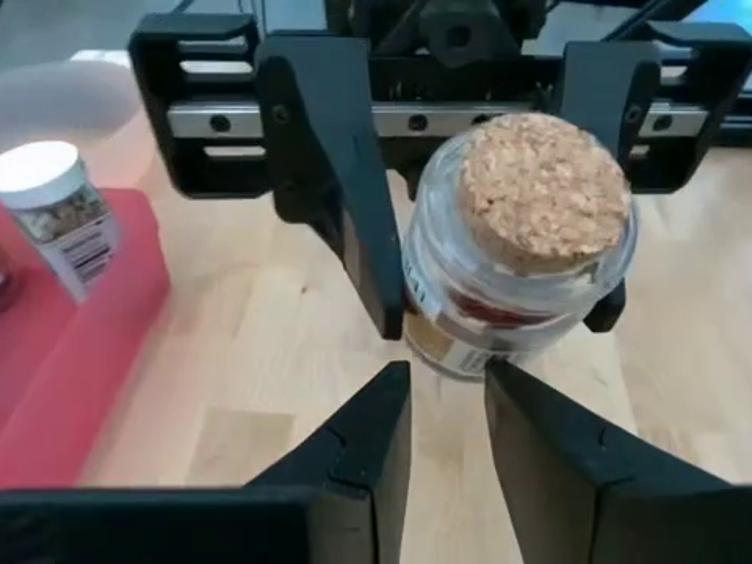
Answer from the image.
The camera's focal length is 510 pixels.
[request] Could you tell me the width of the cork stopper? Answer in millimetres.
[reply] Maybe 28 mm.
